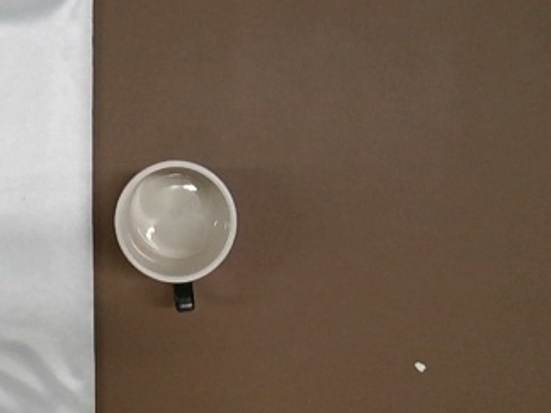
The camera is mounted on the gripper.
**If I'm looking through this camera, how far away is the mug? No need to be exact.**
59cm.

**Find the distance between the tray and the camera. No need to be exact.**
Not in the image.

